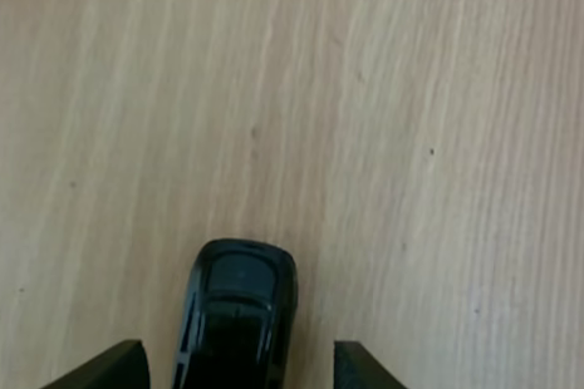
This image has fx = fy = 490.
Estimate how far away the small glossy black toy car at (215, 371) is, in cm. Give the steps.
Physical size ≈ 2.6 cm
Edges: (174, 365), (281, 383)
Size in pixels = sqrt((281 - 174)^2 + (383 - 365)^2) = 109 px
Depth = focal length * physical size / size in pixels = 490 * 2.6 / 109 = 11.7 cm
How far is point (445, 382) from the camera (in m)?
0.14
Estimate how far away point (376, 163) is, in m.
0.14
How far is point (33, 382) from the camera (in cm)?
13.1
